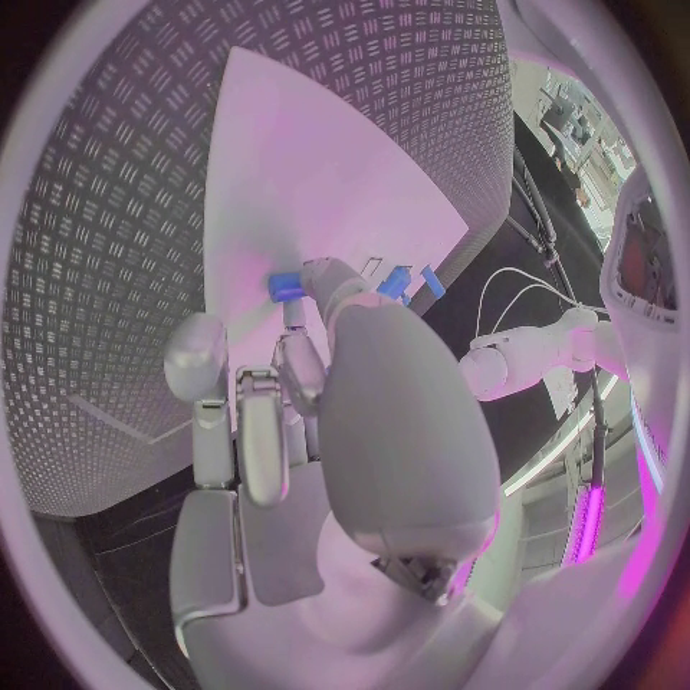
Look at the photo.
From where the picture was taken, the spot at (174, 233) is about 6 cm away.
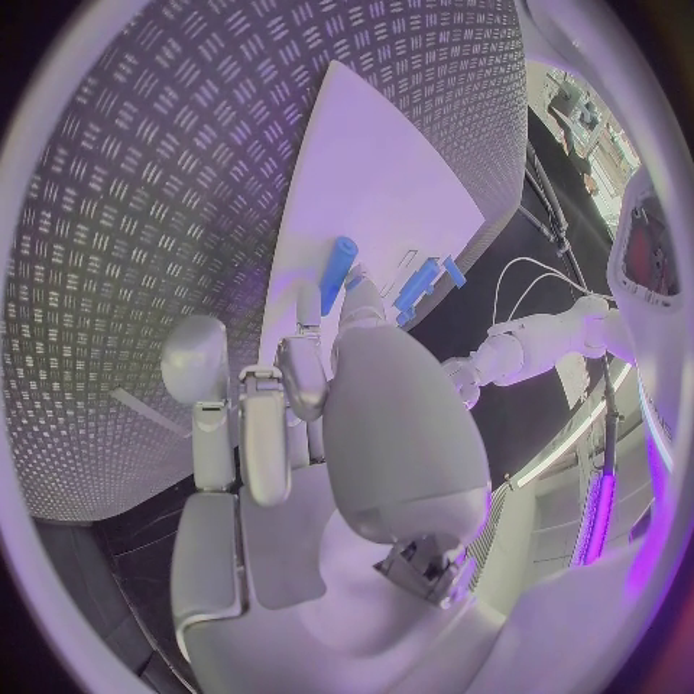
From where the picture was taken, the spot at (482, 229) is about 32 cm away.
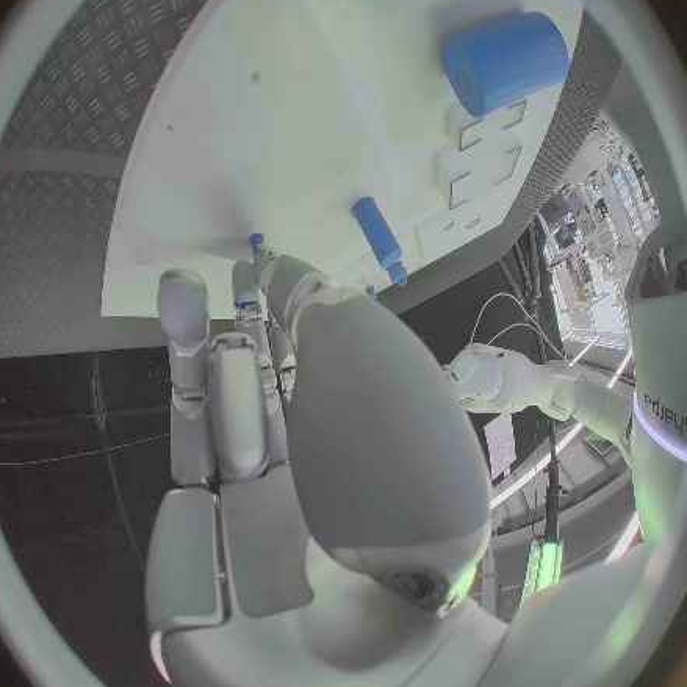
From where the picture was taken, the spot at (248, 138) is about 7 cm away.
